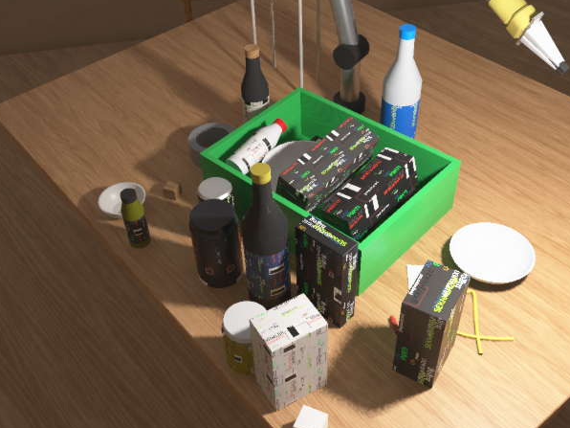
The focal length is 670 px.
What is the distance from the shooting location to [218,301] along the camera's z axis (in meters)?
1.200

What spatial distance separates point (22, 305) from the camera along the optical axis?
2.191m

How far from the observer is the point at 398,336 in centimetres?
102.4

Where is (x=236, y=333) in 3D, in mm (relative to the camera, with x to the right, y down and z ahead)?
(-74, 184, 1024)

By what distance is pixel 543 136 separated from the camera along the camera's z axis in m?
1.505

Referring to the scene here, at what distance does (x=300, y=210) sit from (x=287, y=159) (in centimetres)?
22.0

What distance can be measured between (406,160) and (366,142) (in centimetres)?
8.2

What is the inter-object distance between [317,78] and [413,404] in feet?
2.991

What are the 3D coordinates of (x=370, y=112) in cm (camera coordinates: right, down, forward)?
(20.2, -24.0, 159.4)

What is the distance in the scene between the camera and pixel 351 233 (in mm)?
1197

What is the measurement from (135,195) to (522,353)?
0.719 m

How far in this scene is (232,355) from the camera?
1.056m

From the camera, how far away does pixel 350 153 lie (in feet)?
4.100

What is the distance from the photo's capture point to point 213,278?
3.922 ft

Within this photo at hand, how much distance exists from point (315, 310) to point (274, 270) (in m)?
0.145

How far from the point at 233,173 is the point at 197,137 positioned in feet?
0.831

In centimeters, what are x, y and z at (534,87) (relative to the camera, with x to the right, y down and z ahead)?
(59.4, -30.2, 164.0)

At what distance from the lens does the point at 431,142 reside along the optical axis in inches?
59.27
